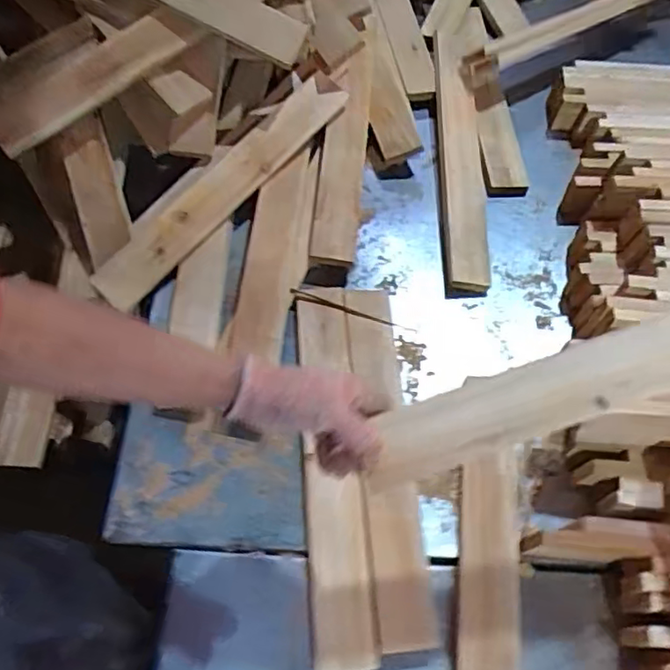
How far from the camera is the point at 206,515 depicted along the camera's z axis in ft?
2.488

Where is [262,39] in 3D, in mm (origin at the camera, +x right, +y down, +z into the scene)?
(-109, -444, 921)

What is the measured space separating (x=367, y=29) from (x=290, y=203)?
38.6 cm

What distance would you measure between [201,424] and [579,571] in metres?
0.509

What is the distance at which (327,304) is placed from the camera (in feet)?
2.910

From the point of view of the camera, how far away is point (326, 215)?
936 mm

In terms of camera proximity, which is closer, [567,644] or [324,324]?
[567,644]

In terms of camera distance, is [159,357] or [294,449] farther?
[294,449]

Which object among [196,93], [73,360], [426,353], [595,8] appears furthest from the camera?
[595,8]

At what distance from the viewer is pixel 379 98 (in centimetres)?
107.3

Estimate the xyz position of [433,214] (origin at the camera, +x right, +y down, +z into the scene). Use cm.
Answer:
(16.2, -19.7, 100.8)

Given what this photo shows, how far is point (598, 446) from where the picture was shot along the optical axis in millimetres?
760

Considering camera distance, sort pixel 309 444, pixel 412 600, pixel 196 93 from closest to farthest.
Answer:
pixel 412 600 < pixel 309 444 < pixel 196 93

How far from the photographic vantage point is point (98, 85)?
97.8cm

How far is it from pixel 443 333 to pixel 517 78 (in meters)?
0.563

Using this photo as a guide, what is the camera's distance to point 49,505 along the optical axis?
37.99 inches

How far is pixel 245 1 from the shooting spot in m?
0.934

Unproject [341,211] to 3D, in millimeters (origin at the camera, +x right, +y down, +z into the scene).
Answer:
(10, -187, 931)

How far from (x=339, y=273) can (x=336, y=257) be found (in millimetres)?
31

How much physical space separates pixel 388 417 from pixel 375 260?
1.392ft

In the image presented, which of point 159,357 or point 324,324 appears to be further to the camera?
point 324,324

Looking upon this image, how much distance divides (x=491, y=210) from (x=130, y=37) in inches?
25.16

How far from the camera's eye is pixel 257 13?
92.6cm
